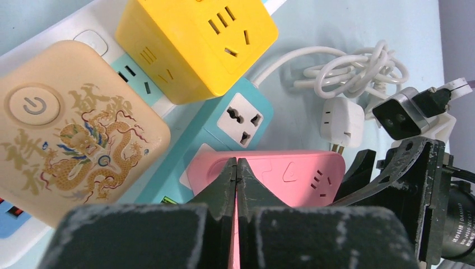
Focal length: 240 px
The distance from the camera to the point at [442, 186] is 17.2 centimeters.
The distance from the camera to the beige dragon-print socket at [73, 128] is 8.5 centimeters.
The distance from the camera to the teal strip at [241, 118] is 19.6 centimeters.
The distance from the camera to the yellow cube socket at [196, 39] is 11.0 centimeters.
The distance from the camera to the white plug at [341, 119] is 28.9 centimeters.
The distance from the camera to the point at [114, 173] is 9.3 centimeters.
Comparing how far the point at [400, 190] and the point at [8, 147] are from the camera, the farther is the point at [400, 190].
